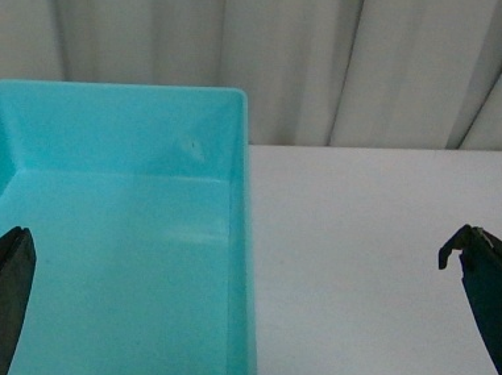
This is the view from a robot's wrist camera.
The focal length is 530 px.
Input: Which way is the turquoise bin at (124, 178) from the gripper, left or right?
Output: Left
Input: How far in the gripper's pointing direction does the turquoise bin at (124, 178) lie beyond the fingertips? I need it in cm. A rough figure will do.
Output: 35 centimetres
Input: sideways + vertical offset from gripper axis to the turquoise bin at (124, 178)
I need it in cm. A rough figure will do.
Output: Left by 7 centimetres, then down by 25 centimetres
